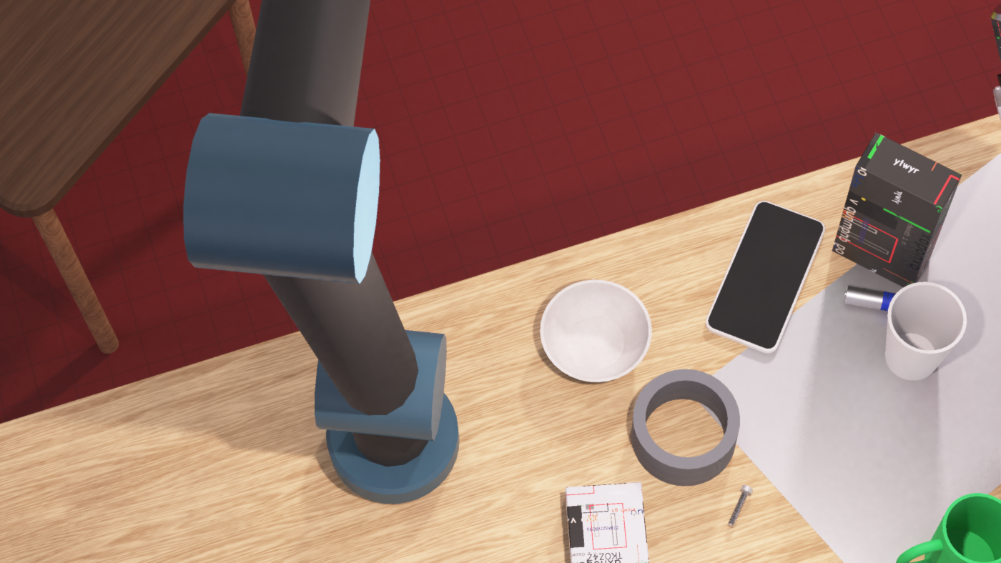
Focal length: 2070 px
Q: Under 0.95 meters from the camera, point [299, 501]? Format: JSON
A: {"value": false}
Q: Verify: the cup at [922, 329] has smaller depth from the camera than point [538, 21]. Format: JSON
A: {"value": true}
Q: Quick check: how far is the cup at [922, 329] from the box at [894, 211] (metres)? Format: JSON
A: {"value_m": 0.14}
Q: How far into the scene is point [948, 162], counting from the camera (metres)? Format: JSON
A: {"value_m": 2.07}
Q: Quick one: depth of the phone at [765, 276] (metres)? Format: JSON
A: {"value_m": 2.01}
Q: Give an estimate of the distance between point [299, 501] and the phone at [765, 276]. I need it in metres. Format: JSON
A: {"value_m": 0.50}
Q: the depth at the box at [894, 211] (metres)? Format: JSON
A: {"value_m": 1.90}
